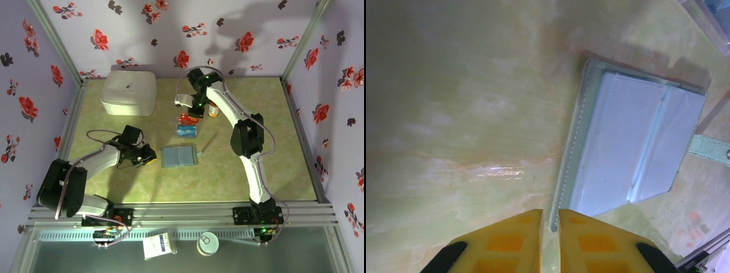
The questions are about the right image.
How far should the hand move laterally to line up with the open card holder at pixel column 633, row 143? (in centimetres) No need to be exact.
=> right 6
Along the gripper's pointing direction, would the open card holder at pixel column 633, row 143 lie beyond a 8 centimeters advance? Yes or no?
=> no
